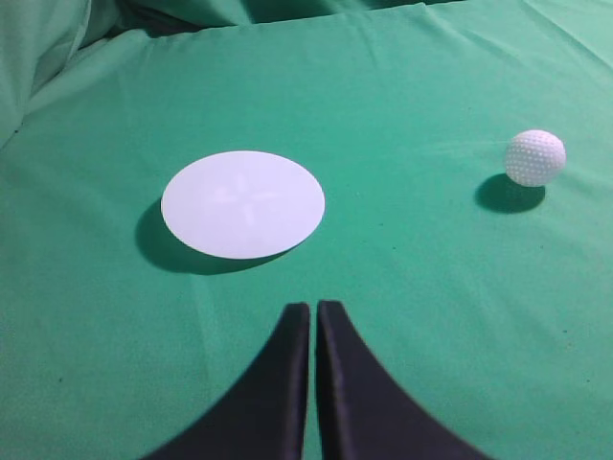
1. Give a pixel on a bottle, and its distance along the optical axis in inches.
Can't see any bottle.
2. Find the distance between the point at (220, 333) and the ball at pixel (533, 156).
9.2 inches.
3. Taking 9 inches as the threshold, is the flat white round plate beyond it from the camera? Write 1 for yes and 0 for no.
1
